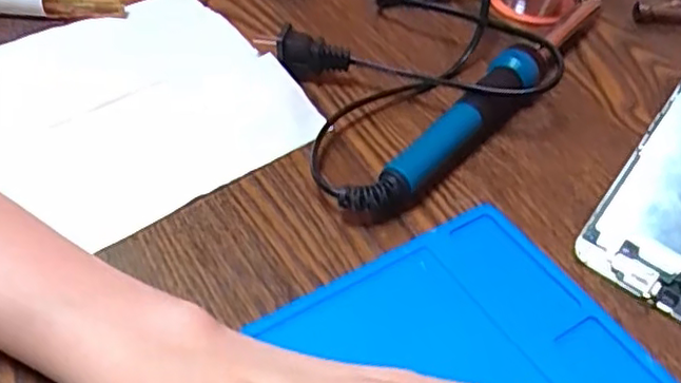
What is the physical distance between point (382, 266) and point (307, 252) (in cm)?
3.4

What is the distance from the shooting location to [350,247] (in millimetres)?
313

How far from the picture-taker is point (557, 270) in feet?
1.031

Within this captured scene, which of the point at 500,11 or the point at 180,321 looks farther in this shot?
the point at 500,11

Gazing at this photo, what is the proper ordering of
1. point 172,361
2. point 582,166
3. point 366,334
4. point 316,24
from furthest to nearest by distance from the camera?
1. point 316,24
2. point 582,166
3. point 366,334
4. point 172,361

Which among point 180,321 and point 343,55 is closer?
point 180,321

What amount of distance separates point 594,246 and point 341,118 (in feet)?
0.445

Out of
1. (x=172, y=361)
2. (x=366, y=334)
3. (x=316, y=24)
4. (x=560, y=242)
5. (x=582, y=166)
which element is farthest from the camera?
(x=316, y=24)

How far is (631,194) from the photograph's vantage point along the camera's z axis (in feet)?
1.048

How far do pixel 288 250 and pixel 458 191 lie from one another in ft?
0.297

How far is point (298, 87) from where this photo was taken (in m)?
0.366

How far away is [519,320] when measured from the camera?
29.3cm

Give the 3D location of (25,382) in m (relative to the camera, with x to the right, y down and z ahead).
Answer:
(-0.118, 0.072, 0.256)

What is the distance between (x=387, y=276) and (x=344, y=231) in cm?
3.1

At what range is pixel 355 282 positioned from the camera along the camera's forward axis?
29.8cm

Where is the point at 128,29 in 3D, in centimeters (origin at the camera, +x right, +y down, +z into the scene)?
(-13.1, -10.0, 42.2)

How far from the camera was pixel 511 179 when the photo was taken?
35.2cm

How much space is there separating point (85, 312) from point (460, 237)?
0.541 ft

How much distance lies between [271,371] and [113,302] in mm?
60

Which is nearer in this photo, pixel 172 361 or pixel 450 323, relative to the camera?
pixel 172 361

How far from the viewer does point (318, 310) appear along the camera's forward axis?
0.289 m

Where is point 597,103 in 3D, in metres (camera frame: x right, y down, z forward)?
(0.140, -0.048, 0.388)

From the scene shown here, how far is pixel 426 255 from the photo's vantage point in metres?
0.310
